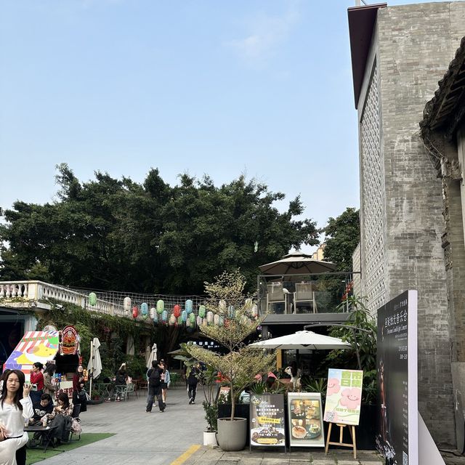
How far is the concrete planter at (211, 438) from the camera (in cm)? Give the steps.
Endpoints: (210, 431), (210, 446)
Physical span ≈ 28.1 cm
Apparent span = 446 - 431 = 15 px
Focal length ≈ 530 px
Distance from the camera = focal length · physical span / apparent span = 530 · 28.1 / 15 = 992.9 cm
